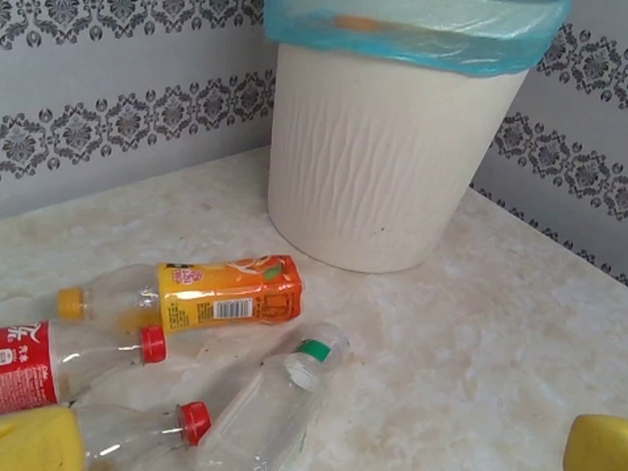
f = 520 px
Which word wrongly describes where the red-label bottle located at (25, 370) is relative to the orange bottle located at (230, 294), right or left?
Right

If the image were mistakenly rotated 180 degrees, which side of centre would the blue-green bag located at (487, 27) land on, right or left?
Left

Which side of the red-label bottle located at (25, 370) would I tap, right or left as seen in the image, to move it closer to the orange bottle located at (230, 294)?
Left

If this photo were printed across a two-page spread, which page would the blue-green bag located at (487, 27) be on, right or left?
Right

